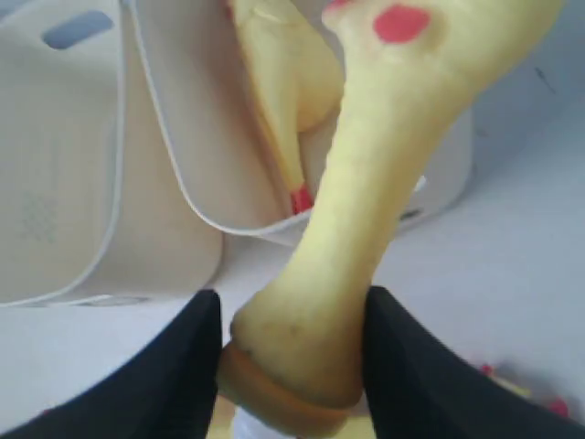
(1) Distance, the spot at pixel (509, 415) to the spot at pixel (314, 16)?
a) 36 cm
b) 149 cm
c) 74 cm
Solution: a
(2) Report the point-to-point distance between the spot at pixel (514, 173) and the spot at pixel (570, 112).
a) 3 cm
b) 6 cm
c) 9 cm
Solution: b
(3) Depth of the spot at pixel (314, 16) from the viewer?
a) 23 cm
b) 62 cm
c) 14 cm
d) 38 cm
Solution: d
(4) Is the spot at pixel (282, 72) in front of the spot at pixel (36, 369), as seen from the camera?
a) No
b) Yes
Solution: b
(5) Give me the range from the camera to the spot at pixel (570, 112).
a) 32 cm
b) 16 cm
Solution: a
(6) Give the depth of the spot at pixel (307, 363) relative to the camera.
a) 10 cm
b) 3 cm
c) 17 cm
d) 6 cm
Solution: a
